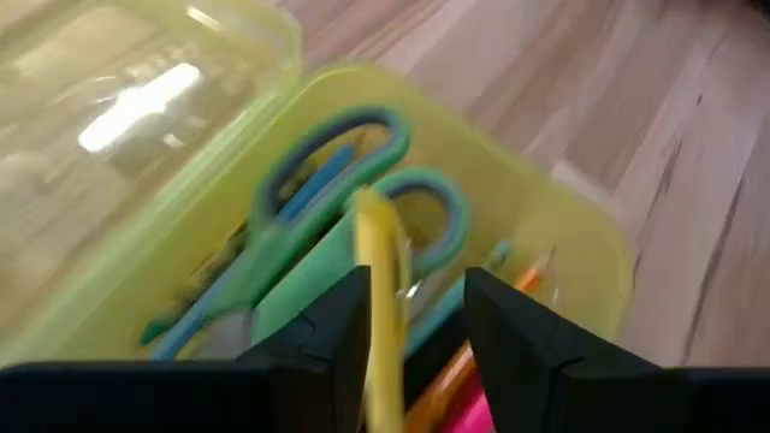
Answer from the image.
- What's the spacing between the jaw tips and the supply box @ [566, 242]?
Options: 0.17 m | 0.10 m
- 0.10 m
